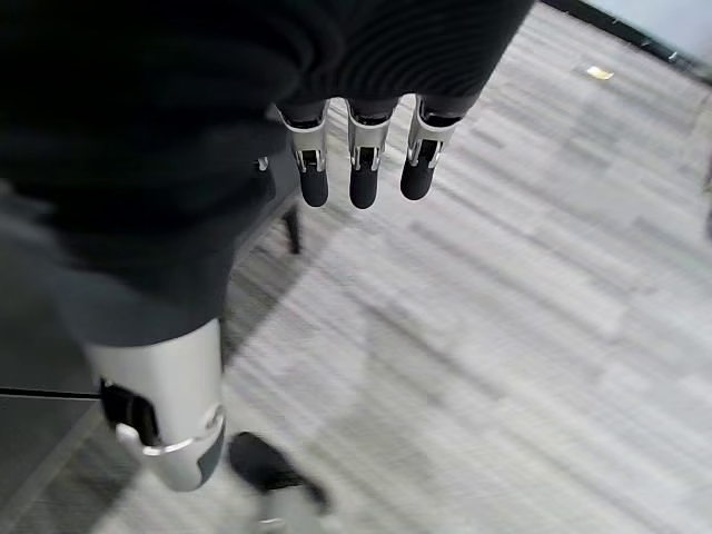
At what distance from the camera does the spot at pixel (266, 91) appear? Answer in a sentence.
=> It's roughly 6.0 centimetres from the lens.
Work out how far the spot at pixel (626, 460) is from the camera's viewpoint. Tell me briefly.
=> Around 54.4 centimetres.
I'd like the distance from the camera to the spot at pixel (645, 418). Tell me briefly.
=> About 56.8 centimetres from the camera.
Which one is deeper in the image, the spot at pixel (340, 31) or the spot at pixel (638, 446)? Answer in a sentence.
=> That would be the spot at pixel (638, 446).
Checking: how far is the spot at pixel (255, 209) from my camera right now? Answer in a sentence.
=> Its depth is about 7.5 centimetres.
